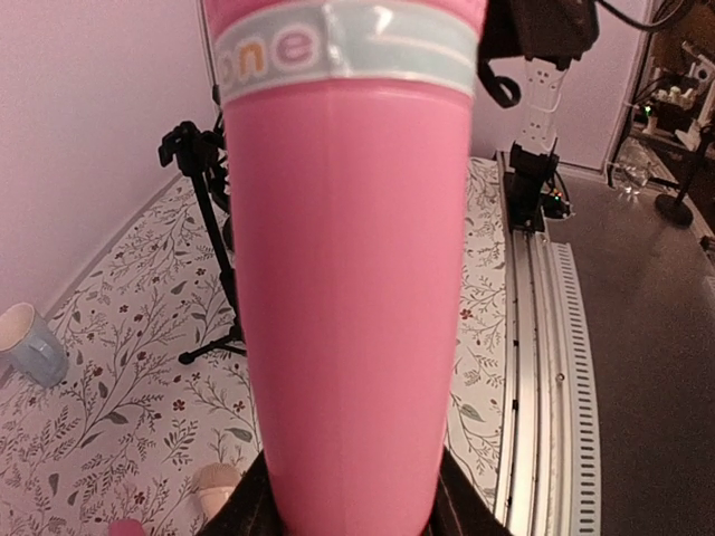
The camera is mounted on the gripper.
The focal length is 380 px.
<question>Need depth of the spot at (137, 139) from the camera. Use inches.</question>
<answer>Estimated at 27.6 inches.</answer>
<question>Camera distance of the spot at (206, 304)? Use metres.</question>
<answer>0.535 metres from the camera.</answer>
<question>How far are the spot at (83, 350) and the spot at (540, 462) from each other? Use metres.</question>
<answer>Estimated: 0.633 metres.</answer>
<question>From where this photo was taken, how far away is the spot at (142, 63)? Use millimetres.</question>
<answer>I'd estimate 650 millimetres.</answer>
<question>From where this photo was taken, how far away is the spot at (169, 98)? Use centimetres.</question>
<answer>I'd say 76.5 centimetres.</answer>
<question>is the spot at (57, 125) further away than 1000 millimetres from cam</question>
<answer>no</answer>
